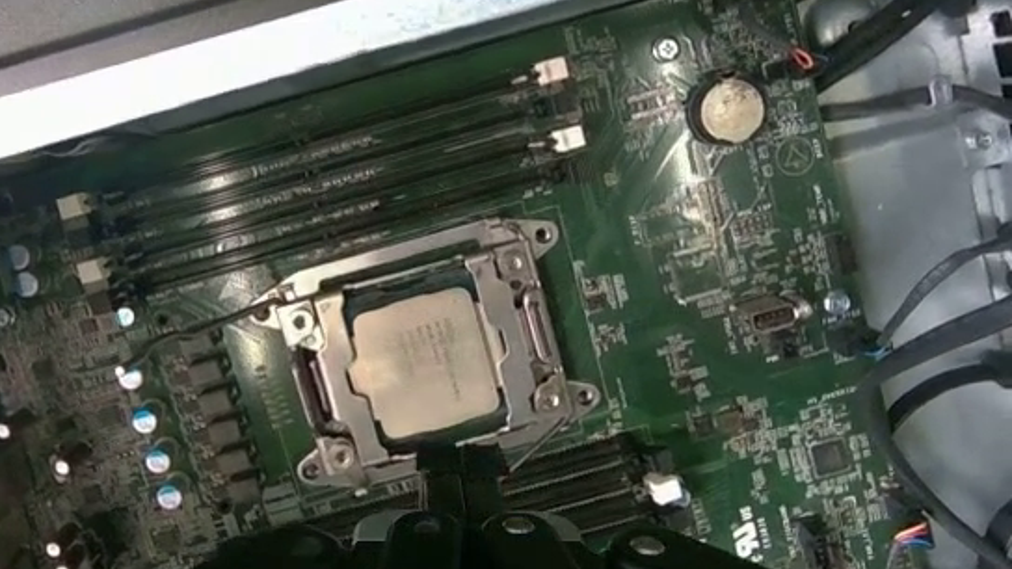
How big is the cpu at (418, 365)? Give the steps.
True size ≈ 4.6 cm
Edge pixels: (352, 384), (488, 345)
Size in the image = √((488 - 352)² + (384 - 345)²) = 141 px
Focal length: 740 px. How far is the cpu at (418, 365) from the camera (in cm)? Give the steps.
Distance from the camera = focal length × true size / size in the image = 740 × 4.6 / 141 = 24.1 cm
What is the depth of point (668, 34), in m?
0.23
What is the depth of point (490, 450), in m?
0.15
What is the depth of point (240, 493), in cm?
24.2
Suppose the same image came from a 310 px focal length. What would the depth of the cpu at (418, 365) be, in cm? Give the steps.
Distance from the camera = focal length × true size / size in the image = 310 × 4.6 / 141 = 10.1 cm
